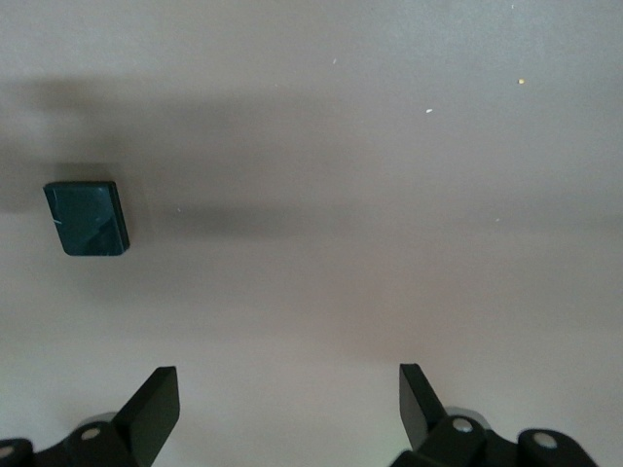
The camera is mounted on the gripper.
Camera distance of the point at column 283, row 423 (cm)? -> ~53.2 centimeters.
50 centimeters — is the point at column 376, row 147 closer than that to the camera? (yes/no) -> Yes.
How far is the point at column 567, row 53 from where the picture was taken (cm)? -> ~32.4 centimeters.
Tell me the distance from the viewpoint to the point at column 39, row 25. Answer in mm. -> ~340 millimeters.
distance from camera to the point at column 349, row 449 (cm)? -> ~54.7 centimeters.
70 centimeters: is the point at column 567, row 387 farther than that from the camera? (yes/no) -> No.
